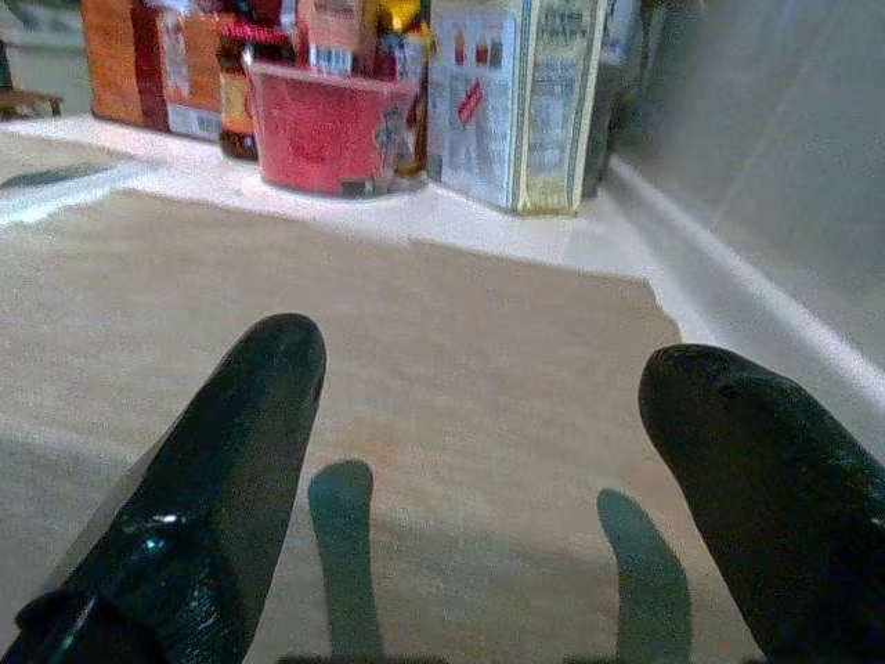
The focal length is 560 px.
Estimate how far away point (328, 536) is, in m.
0.14
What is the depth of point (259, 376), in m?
0.08
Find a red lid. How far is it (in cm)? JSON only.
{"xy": [241, 31], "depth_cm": 44.2}
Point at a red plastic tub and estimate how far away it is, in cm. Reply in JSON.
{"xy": [333, 134], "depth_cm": 38.0}
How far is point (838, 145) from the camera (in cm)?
20.7
